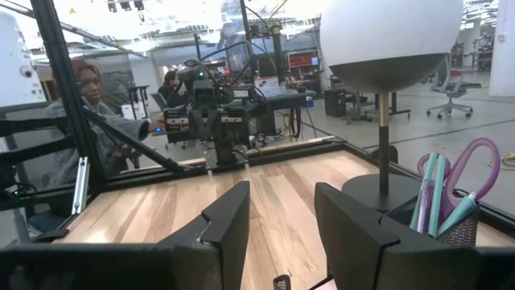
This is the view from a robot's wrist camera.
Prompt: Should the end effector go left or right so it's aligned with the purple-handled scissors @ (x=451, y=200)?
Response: Right

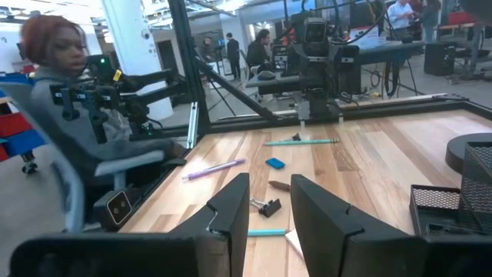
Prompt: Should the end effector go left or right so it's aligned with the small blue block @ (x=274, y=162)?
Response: Right

